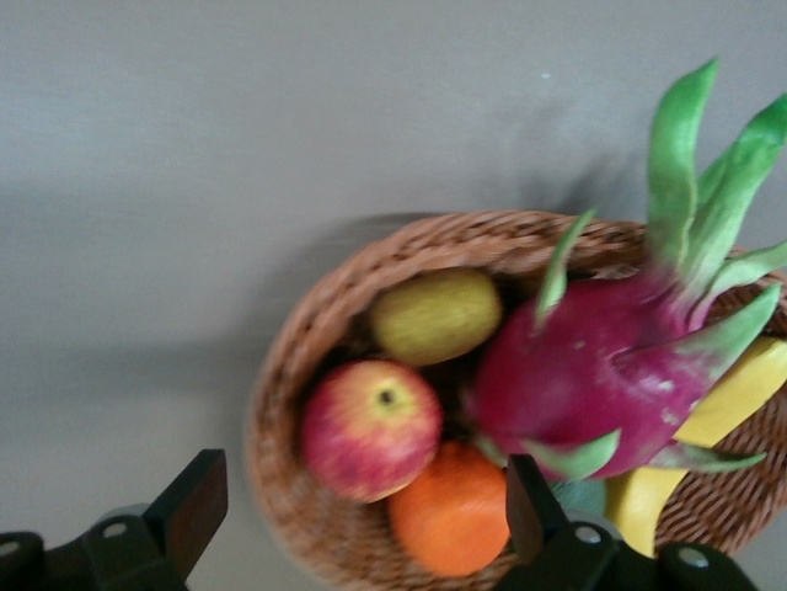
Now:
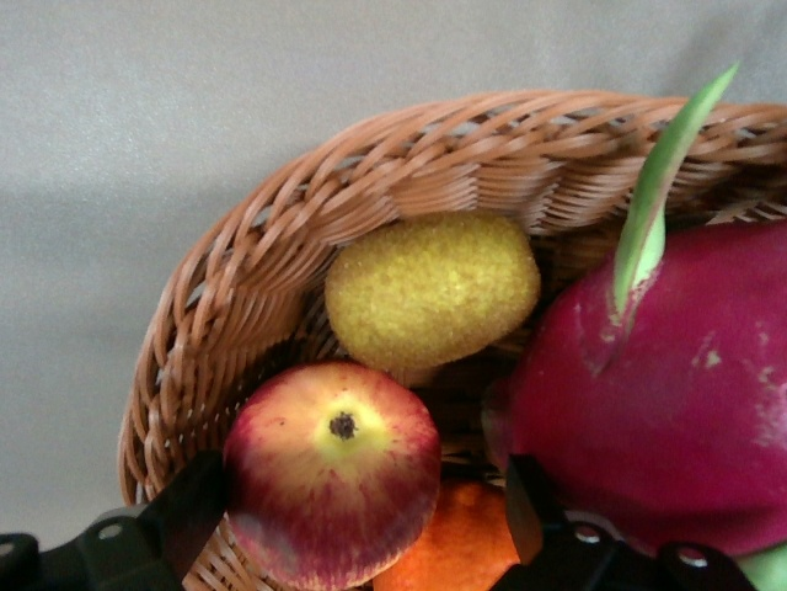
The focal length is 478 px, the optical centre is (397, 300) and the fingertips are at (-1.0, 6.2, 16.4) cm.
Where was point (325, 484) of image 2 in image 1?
[373, 430]
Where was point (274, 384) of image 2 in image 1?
[344, 369]
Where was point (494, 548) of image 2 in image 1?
[471, 475]
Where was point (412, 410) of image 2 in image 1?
[426, 392]
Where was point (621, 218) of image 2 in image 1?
[543, 272]
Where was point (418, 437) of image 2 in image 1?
[429, 408]
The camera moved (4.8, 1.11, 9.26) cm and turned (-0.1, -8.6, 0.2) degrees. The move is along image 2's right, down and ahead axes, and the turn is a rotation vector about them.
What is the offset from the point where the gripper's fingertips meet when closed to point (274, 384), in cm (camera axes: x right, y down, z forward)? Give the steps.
Match in image 1: (344, 369)
Lens distortion: small
With the camera's turn undone = (344, 369) rotated by (0.1, 8.6, -0.2) degrees = (416, 368)
Parallax in x = 416 - 274 = 142 px
Pixels from centre = 416 - 397 = 19 px
Depth = (focal length × move right - pixels from centre × move ahead) / parallax = (478 × 4.8 - 19 × 9.26) / 142 = (2294.4 - 175.94) / 142 = 2118.46 / 142 = 14.9 cm
Right of the camera = (x - centre x) × depth / focal length = (274 - 397) × 14.9 / 478 = -3.8 cm
Down from the camera = (y - centre y) × depth / focal length = (384 - 300) × 14.9 / 478 = 2.6 cm
Offset = (right, down, depth) - fingertips = (-3.8, 2.6, 14.9) - (-1.0, 6.2, 16.4) = (-2.8, -3.6, -1.5) cm
Would the fingertips close on that exact spot? no
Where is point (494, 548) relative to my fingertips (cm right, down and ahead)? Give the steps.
Match in image 1: (471, 475)
Lens distortion: small
With the camera's turn undone = (471, 475) rotated by (0.1, 8.6, -0.2) degrees = (547, 480)
Parallax in y = 480 - 548 = -68 px
Pixels from centre = 480 - 300 = 180 px
Depth = (focal length × move down - pixels from centre × move ahead) / parallax = (478 × 1.11 - 180 × 9.26) / (-68) = (530.58 - 1666.8) / (-68) = -1136.22 / (-68) = 16.7 cm
Right of the camera = (x - centre x) × depth / focal length = (494 - 397) × 16.7 / 478 = 3.4 cm
Down from the camera = (y - centre y) × depth / focal length = (548 - 300) × 16.7 / 478 = 8.7 cm
Offset = (right, down, depth) - fingertips = (3.4, 8.7, 16.7) - (-1.0, 6.2, 16.4) = (4.4, 2.5, 0.3) cm
Would the fingertips close on that exact spot? no
